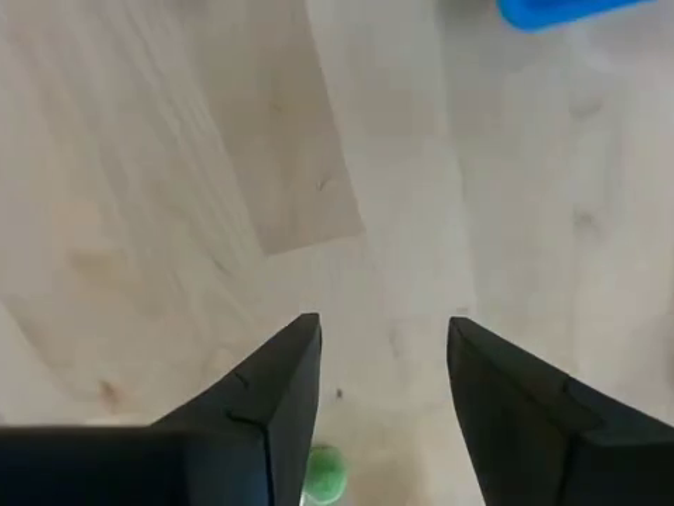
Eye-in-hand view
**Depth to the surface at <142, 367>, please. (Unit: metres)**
roughly 0.249 metres

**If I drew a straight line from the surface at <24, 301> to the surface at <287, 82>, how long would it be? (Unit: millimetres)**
roughly 174 millimetres

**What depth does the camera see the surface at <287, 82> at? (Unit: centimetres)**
roughly 17.9 centimetres

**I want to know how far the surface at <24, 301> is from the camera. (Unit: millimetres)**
roughly 232 millimetres

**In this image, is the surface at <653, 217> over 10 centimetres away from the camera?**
yes

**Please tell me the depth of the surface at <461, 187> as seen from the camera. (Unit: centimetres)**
roughly 19.6 centimetres

